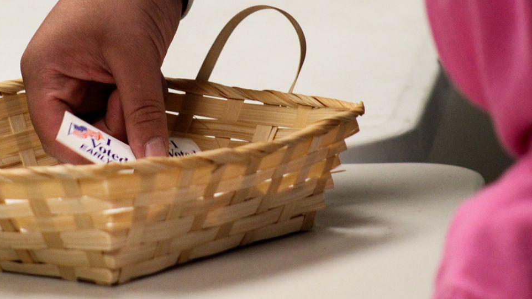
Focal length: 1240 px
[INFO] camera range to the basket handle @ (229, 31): 95 cm.
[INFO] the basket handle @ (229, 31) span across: 7 cm.
